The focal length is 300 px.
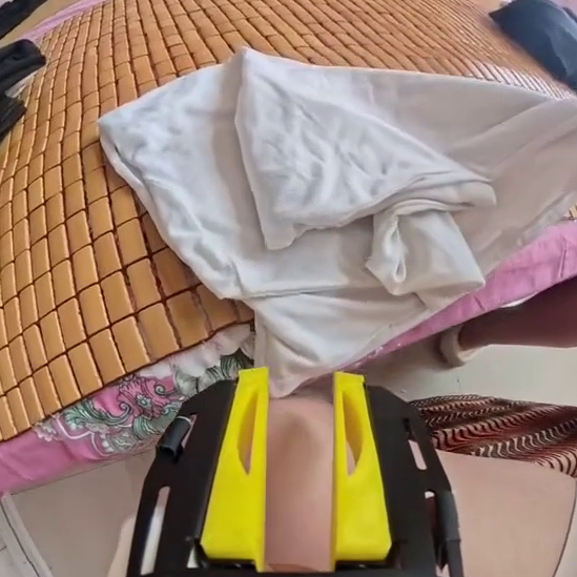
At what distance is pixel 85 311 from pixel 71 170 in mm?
171

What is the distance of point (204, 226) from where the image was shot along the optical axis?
23.9 cm

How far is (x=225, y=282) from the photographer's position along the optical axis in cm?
22.2

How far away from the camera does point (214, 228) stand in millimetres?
240

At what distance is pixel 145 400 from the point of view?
0.726 feet

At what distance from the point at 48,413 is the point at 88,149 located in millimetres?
278

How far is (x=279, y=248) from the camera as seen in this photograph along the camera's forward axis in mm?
239

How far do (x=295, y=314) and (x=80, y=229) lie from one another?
0.742 ft

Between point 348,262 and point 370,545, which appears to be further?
point 348,262

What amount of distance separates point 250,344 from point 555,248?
38.9 centimetres

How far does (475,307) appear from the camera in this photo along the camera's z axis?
28.1cm

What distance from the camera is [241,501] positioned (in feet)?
0.193

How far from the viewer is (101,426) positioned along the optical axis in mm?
219

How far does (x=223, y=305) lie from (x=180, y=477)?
17.4cm

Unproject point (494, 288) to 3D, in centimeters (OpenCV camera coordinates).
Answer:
(22.5, -1.2, 28.2)

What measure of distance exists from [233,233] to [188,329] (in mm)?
84

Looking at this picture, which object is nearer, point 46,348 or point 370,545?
point 370,545

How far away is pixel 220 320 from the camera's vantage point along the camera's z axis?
230 millimetres

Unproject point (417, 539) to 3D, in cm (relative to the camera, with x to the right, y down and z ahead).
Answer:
(3.0, 5.5, 4.6)

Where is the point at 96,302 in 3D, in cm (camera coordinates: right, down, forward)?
(-16.8, 0.3, 23.2)
